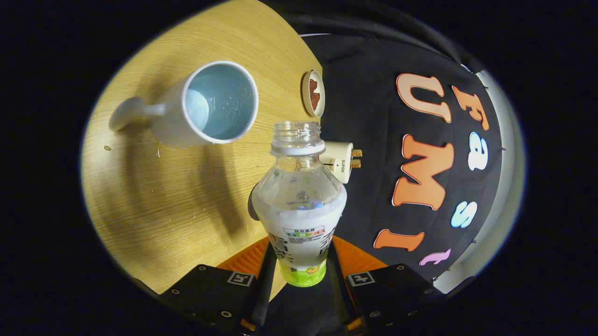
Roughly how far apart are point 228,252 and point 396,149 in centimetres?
70.3

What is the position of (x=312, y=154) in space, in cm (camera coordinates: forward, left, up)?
(8.3, -0.5, 1.2)

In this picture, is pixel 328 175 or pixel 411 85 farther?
pixel 411 85

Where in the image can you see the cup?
(205, 105)

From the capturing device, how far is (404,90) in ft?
1.627

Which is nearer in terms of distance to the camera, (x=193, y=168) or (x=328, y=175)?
(x=328, y=175)

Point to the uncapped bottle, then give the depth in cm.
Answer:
[299,206], 7.9 cm

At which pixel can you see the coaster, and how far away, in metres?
(313, 93), 0.498 metres

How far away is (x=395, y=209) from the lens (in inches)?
23.23

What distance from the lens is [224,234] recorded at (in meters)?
0.229

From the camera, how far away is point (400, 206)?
0.580 m

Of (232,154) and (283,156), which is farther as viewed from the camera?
(232,154)

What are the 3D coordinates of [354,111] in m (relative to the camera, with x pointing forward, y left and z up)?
(0.615, -0.234, 0.325)

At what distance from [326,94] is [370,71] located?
0.287 metres

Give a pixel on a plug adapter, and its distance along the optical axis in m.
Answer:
[343, 161], 0.394 m

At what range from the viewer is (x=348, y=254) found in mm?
105

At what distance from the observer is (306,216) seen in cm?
7.8

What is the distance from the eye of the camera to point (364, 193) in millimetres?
642

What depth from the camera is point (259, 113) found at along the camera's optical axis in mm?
285

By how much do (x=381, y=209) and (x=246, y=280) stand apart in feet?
2.250

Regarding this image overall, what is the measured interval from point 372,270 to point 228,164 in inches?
9.87
